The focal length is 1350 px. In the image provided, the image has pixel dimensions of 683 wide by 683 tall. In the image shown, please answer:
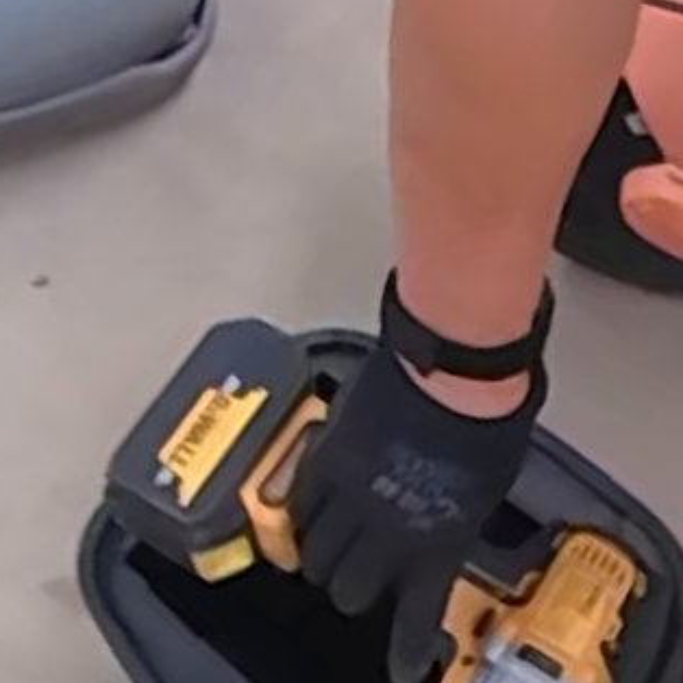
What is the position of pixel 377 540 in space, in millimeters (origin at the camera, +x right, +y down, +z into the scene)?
(16, 88, 621)

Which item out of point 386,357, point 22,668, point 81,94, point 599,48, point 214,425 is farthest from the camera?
point 81,94

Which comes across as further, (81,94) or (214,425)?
(81,94)

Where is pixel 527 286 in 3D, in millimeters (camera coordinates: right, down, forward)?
(69, -21, 508)

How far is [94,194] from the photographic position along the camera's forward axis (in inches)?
49.13

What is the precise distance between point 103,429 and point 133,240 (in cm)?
17.9

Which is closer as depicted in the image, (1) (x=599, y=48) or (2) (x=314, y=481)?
(1) (x=599, y=48)

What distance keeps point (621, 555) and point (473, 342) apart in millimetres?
186

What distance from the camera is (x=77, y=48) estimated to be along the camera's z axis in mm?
1230

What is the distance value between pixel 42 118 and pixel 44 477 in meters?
0.320

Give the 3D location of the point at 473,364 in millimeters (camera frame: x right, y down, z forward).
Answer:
(52, 9, 543)

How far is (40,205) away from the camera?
123.1cm

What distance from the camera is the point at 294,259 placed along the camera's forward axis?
3.925 ft

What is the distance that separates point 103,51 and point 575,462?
0.705 meters

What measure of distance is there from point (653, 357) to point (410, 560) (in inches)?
23.21

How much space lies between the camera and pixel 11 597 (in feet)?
3.535

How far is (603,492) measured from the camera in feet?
2.386

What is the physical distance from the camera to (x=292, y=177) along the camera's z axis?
4.174ft

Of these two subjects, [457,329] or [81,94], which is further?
[81,94]

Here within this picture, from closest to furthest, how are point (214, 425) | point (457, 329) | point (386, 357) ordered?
point (457, 329) < point (386, 357) < point (214, 425)

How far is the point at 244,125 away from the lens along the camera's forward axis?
4.155 ft

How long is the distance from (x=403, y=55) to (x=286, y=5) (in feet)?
3.017

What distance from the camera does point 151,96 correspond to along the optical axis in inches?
49.83
